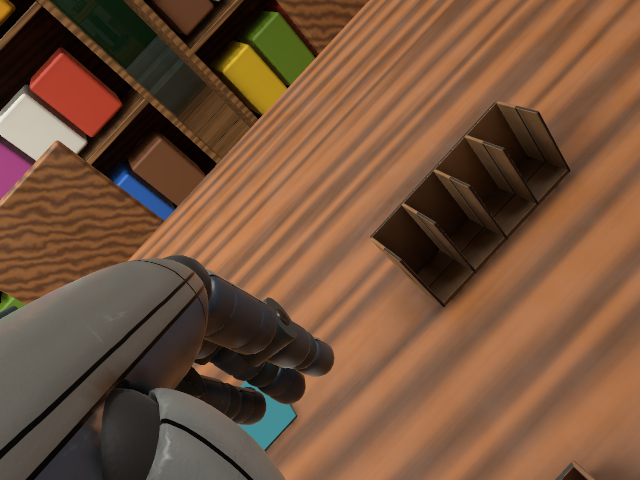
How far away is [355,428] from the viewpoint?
452 millimetres

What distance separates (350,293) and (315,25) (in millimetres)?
1121

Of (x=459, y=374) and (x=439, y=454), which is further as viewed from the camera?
(x=459, y=374)

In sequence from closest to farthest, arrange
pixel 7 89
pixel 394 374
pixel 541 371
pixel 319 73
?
pixel 541 371, pixel 394 374, pixel 319 73, pixel 7 89

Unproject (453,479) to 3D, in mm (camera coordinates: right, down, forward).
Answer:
(93, 167, 376)

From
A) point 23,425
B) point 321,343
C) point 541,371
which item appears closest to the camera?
point 23,425

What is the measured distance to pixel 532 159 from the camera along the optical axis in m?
0.497

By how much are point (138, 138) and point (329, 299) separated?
2328mm

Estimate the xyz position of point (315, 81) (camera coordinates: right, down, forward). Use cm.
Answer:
(-0.8, -27.0, 91.6)

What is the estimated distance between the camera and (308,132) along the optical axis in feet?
2.697

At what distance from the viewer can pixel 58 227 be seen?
4.570 ft

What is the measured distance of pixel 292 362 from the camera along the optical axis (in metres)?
0.177

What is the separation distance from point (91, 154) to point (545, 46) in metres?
2.057

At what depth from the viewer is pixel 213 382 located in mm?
186

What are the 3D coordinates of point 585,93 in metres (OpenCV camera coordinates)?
(0.252, -0.139, 0.510)

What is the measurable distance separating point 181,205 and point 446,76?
1.711ft

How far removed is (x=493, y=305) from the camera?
0.438m

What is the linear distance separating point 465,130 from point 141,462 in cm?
56.8

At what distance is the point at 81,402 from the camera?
0.071m

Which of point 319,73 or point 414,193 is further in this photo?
point 319,73

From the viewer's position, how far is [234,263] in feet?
2.405

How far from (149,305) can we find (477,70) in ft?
2.042

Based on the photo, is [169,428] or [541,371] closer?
[169,428]
